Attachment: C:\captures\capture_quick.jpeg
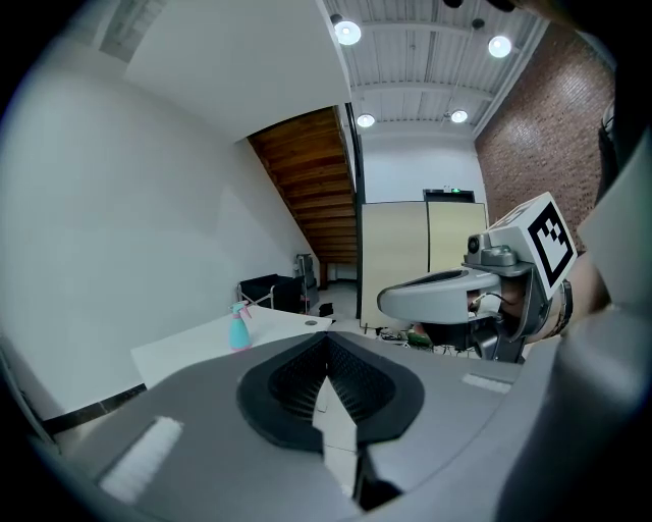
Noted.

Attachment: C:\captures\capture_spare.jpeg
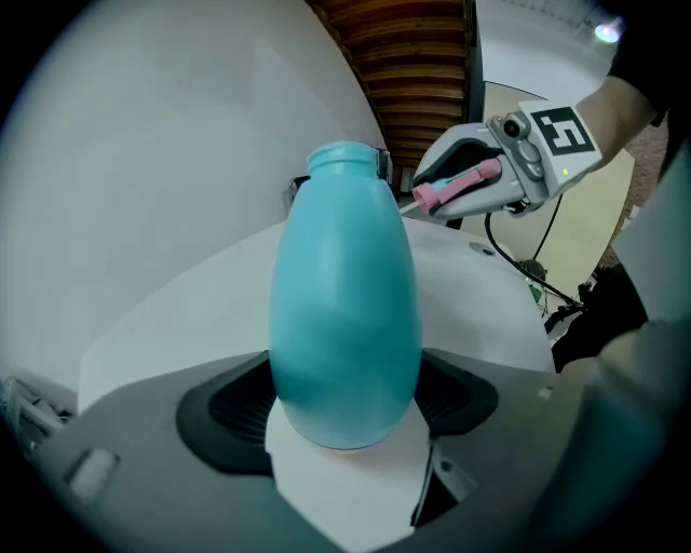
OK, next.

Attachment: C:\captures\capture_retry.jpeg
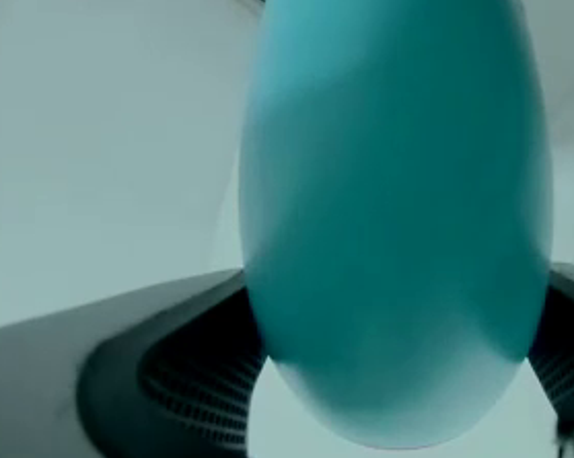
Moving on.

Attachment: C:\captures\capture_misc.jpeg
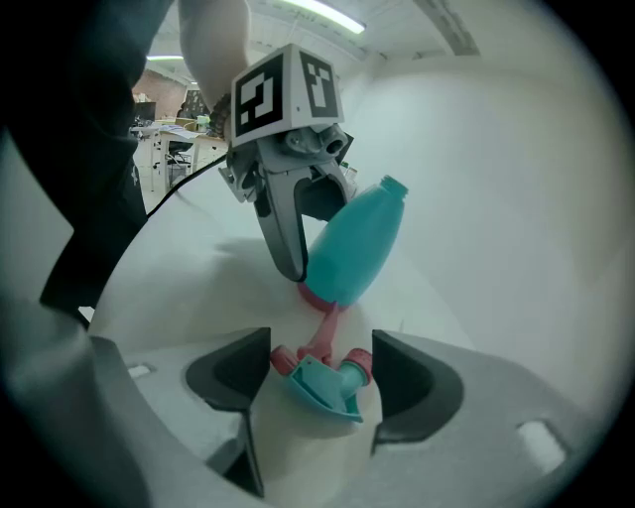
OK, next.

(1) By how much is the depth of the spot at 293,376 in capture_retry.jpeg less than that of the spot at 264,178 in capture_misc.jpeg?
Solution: 0.02 m
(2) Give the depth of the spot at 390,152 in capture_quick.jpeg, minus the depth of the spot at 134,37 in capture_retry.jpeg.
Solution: 3.40 m
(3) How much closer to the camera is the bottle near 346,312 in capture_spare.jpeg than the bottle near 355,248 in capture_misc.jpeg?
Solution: 0.07 m
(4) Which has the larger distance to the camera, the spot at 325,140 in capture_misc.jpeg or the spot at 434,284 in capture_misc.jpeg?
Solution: the spot at 434,284 in capture_misc.jpeg
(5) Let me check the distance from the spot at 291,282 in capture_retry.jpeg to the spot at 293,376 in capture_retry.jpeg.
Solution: 0.03 m
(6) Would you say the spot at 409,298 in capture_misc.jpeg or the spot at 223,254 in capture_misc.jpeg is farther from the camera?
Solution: the spot at 409,298 in capture_misc.jpeg
